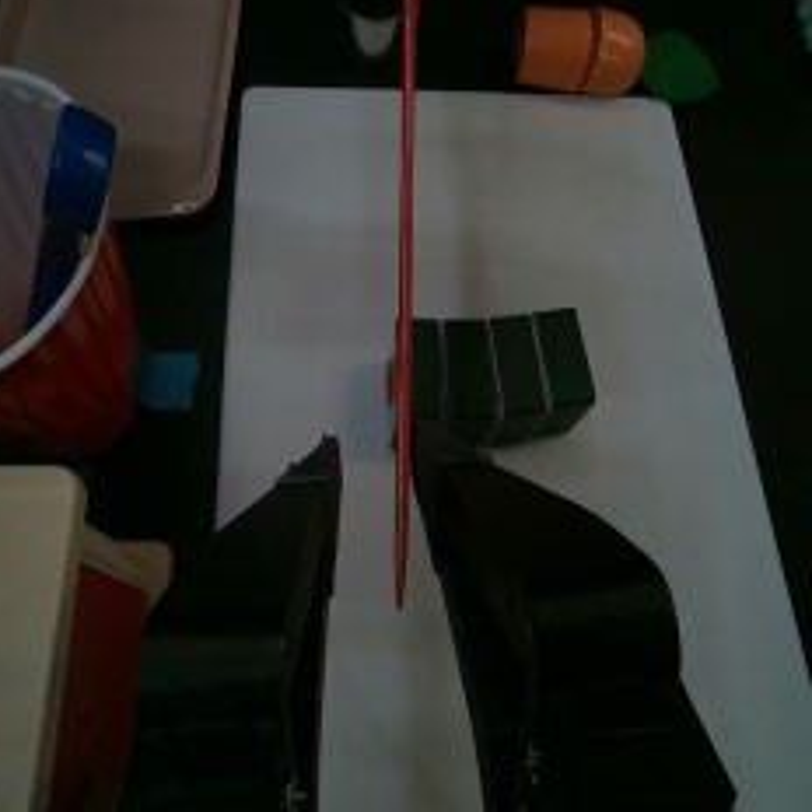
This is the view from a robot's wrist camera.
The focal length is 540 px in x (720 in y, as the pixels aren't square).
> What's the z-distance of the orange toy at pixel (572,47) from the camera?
Roughly 33.5 centimetres from the viewpoint.
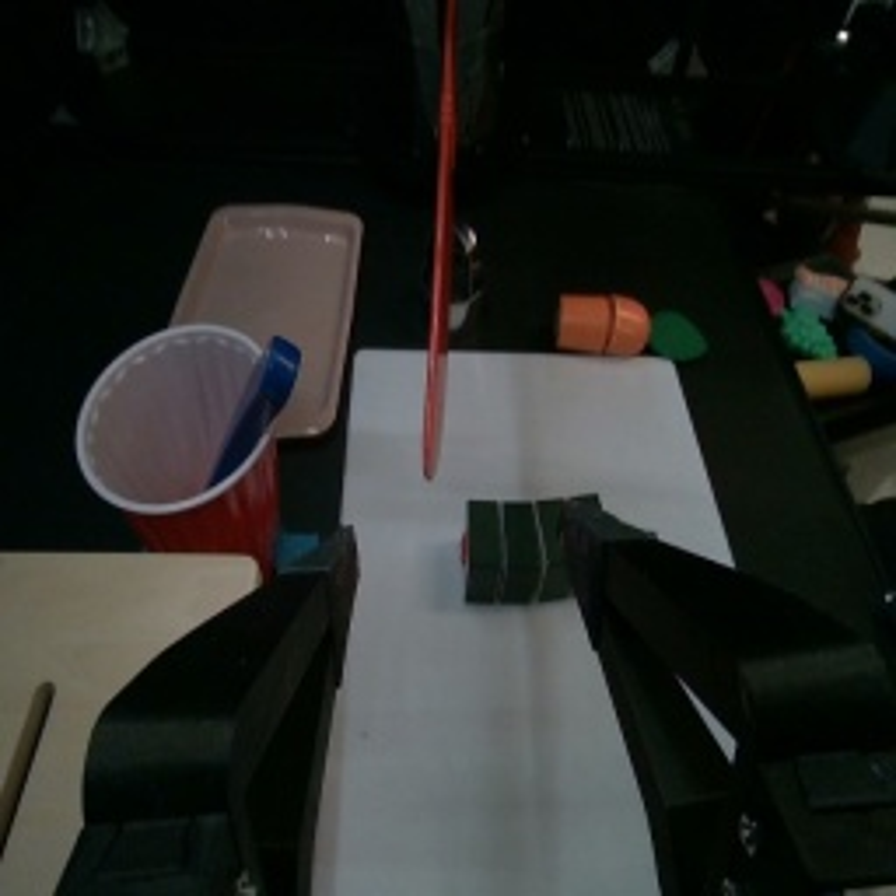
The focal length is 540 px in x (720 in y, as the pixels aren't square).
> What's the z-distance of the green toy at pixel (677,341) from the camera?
Roughly 48.1 centimetres from the viewpoint.
